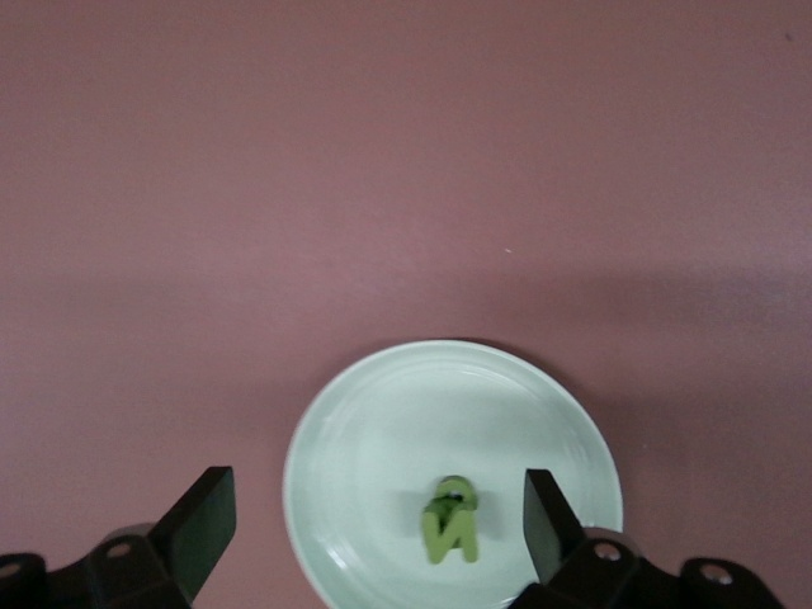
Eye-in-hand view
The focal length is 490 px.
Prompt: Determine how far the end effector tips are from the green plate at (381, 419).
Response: roughly 6.0 in

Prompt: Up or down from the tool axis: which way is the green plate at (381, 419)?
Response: down

